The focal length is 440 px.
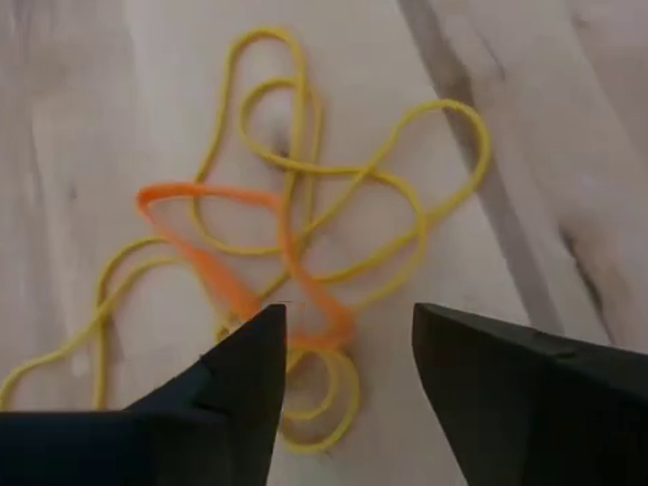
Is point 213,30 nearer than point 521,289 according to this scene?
No

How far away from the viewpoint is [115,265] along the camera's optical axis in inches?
5.42

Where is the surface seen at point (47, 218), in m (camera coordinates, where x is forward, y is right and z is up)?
(0.144, -0.094, 0.009)

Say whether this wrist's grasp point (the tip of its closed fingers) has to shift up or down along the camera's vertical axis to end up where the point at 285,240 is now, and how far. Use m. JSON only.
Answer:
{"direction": "up", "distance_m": 0.020}

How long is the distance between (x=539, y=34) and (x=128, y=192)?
0.451 feet

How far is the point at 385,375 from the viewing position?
121 mm

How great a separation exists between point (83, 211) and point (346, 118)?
0.303 ft

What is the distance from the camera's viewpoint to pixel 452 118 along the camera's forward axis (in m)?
0.132

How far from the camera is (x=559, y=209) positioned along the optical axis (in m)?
0.123

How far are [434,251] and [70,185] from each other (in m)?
0.121

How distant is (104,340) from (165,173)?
2.23 inches

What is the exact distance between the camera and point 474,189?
12.7 cm

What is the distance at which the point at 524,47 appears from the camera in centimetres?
13.3

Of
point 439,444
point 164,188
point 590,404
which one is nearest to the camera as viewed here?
point 590,404

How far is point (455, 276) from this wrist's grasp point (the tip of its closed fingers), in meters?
0.035

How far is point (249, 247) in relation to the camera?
13.3 cm

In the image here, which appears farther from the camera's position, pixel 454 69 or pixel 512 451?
pixel 454 69

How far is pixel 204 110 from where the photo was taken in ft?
0.471

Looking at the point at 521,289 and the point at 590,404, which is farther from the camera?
the point at 521,289

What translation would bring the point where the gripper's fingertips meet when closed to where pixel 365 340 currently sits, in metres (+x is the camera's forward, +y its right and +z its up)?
(0.014, 0.005, -0.008)

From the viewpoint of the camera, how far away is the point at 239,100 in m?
0.142

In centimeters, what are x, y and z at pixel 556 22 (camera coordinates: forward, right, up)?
(13.3, 7.0, 6.6)

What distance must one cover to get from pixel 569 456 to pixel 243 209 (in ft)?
0.343

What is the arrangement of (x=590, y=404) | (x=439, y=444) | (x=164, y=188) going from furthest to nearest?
(x=164, y=188) → (x=439, y=444) → (x=590, y=404)

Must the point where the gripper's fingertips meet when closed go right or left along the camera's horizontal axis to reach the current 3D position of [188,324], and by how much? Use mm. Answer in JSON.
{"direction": "left", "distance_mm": 48}

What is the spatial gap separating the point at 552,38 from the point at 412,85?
0.043m

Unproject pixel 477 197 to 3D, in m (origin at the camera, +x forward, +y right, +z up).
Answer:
(0.126, 0.044, 0.013)
